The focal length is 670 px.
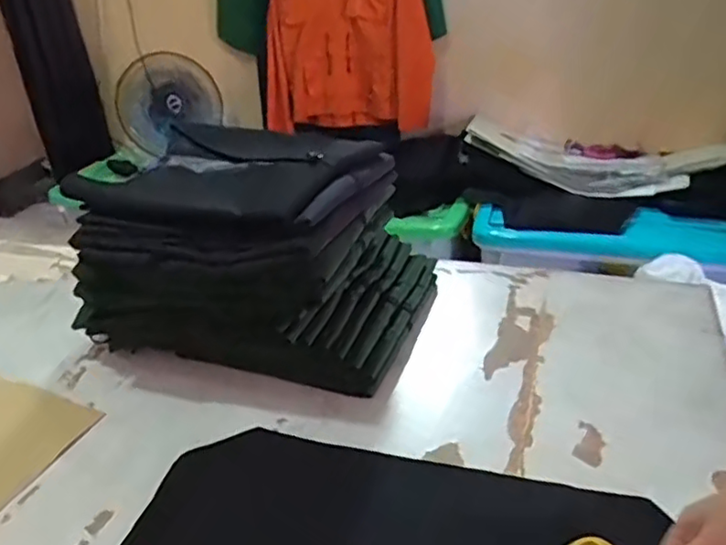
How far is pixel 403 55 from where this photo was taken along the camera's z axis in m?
2.215

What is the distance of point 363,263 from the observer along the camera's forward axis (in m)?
0.936

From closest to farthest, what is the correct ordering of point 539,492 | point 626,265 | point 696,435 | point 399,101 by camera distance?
point 539,492, point 696,435, point 626,265, point 399,101

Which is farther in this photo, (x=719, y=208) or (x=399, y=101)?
(x=399, y=101)

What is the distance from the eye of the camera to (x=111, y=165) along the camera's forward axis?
7.884 feet

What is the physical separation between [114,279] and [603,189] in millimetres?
1629

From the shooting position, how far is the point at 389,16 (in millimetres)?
2233

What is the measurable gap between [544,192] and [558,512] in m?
1.488

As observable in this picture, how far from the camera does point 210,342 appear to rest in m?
0.787

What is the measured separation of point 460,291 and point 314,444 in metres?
0.361

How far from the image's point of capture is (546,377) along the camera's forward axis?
76.1 cm

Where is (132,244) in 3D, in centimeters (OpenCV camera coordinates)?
(-24.5, -3.0, 71.1)

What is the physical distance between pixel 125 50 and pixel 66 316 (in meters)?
1.896

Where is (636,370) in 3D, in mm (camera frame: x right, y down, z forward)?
(316, 113, 770)

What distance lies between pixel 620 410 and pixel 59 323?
2.482ft

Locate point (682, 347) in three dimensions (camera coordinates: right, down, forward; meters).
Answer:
(0.383, 0.089, 0.802)

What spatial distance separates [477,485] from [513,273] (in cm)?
40.5

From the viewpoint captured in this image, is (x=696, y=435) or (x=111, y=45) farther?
(x=111, y=45)

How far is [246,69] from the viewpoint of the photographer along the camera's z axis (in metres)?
2.433

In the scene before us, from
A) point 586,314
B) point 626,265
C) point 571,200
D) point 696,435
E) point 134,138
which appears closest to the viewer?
point 696,435

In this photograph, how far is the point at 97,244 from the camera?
73.1 centimetres

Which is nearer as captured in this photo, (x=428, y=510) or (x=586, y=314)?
(x=428, y=510)

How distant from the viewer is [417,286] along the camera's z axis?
90.0 cm
